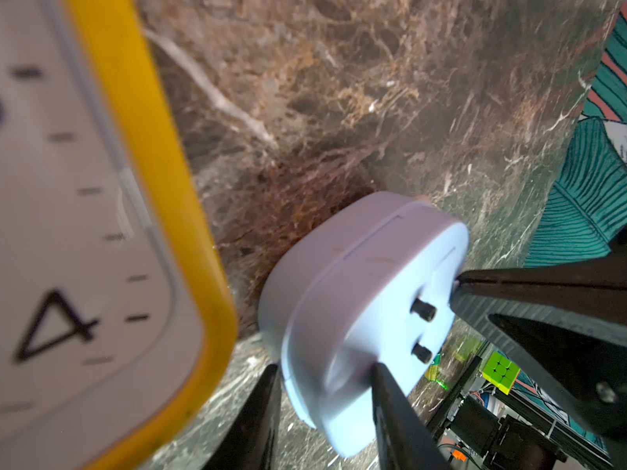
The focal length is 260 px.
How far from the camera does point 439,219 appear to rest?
100 mm

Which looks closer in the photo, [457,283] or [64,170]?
[64,170]

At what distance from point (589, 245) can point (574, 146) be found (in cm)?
17.8

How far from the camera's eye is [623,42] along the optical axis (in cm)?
36.8

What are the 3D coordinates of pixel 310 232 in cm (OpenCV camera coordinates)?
(-0.1, -0.1, 10.6)

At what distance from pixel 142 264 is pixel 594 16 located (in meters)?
0.436

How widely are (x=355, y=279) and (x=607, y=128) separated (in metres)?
0.599

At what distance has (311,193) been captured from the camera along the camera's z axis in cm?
10.0

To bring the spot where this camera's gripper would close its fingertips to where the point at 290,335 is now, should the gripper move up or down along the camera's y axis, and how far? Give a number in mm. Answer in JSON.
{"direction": "up", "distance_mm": 17}

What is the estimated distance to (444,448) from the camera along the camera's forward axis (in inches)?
17.86

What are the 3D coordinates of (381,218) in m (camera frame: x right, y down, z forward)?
(0.026, -0.006, 0.100)

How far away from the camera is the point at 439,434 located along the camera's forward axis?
429 mm

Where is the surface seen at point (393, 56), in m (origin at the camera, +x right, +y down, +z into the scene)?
(0.032, -0.066, 0.101)

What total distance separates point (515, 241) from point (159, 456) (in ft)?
1.486

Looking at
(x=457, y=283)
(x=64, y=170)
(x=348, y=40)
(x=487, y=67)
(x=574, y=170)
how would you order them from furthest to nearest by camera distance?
(x=574, y=170) → (x=487, y=67) → (x=457, y=283) → (x=348, y=40) → (x=64, y=170)

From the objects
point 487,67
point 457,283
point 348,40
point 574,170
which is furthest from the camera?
point 574,170

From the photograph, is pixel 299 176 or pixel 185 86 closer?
pixel 185 86

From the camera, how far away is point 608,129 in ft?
1.344

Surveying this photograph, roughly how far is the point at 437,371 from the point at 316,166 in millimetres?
343

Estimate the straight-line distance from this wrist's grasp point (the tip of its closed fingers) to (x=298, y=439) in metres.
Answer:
0.094

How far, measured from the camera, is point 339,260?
0.090 metres

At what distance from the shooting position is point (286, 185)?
0.091 m

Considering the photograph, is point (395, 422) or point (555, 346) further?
point (555, 346)

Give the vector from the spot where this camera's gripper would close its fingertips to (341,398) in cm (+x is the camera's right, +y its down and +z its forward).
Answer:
(0.5, 0.2, -0.9)

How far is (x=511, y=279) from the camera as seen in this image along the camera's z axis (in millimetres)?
109

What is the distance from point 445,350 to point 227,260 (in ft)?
1.093

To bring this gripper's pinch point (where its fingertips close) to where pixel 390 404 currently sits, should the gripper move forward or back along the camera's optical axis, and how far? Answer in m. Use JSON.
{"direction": "back", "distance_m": 0.023}
